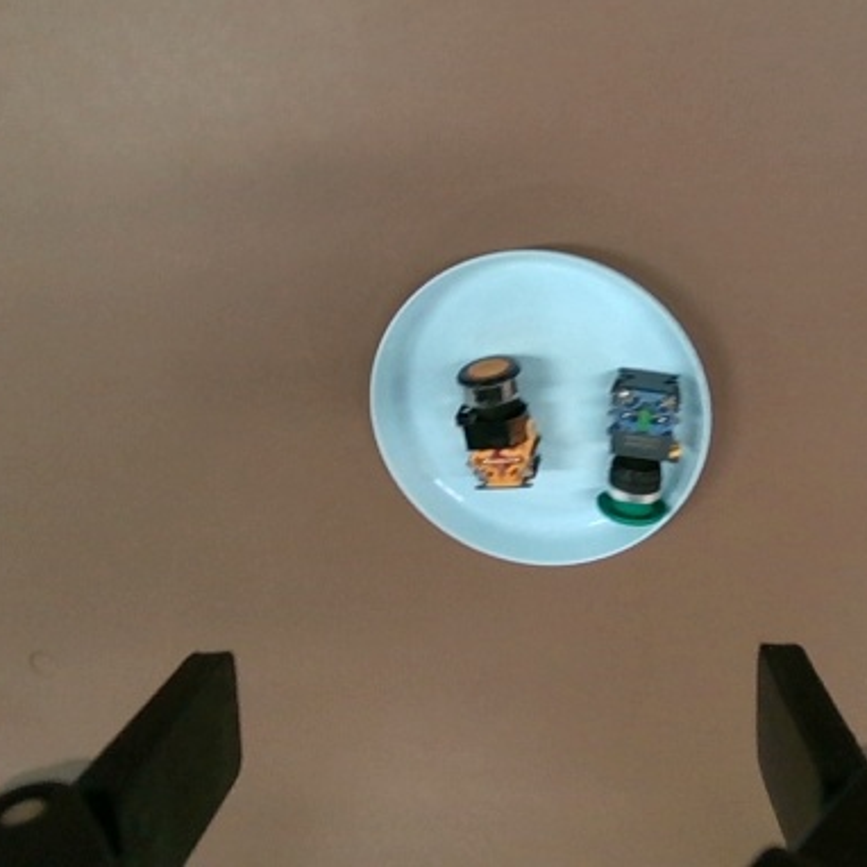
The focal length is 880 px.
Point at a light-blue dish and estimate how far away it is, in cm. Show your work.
Location: (548, 309)
Endpoints: (371, 407), (709, 407)
Span in pixels = 709 − 371 = 338 px
Actual span ≈ 18.3 cm
Distance = focal length × actual span / span in pixels = 880 × 18.3 / 338 = 47.6 cm
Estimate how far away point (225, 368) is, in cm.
50.7
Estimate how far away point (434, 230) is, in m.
0.462
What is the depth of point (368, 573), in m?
0.540
